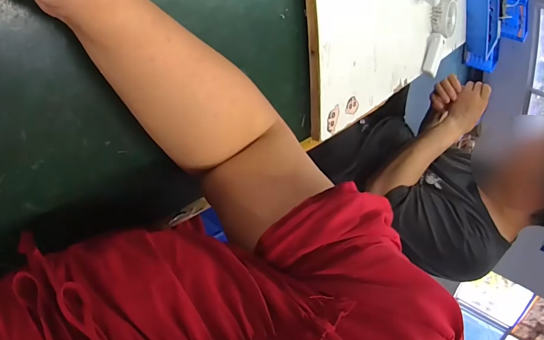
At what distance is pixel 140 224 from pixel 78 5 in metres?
0.247

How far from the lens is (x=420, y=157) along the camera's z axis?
746 mm

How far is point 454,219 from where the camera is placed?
69.6 centimetres

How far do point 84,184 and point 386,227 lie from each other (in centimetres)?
25.3

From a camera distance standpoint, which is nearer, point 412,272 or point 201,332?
point 201,332

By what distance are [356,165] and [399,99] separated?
0.310 m

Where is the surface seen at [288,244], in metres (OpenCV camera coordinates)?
(0.012, 0.049, 0.242)

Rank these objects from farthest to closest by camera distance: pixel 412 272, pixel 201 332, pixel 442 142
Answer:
pixel 442 142 > pixel 412 272 > pixel 201 332

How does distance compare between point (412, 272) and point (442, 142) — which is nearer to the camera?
point (412, 272)

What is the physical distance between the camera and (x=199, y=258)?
0.233 meters

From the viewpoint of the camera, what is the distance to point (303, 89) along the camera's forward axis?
0.473 metres

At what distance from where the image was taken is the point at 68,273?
0.203m

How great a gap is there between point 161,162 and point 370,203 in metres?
0.198

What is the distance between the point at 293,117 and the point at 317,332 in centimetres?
33.3

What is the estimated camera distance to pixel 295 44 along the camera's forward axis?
0.433 meters

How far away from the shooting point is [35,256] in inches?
8.06

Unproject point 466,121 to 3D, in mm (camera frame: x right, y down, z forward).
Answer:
(435, -91, 727)

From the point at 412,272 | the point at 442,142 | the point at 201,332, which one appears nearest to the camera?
the point at 201,332

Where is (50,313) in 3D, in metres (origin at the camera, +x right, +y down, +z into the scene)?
(-0.125, 0.090, 0.180)

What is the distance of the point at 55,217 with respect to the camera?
11.40 inches

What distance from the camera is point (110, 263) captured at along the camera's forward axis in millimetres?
213

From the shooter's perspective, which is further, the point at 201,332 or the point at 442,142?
the point at 442,142

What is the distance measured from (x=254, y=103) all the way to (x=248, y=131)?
0.085 feet
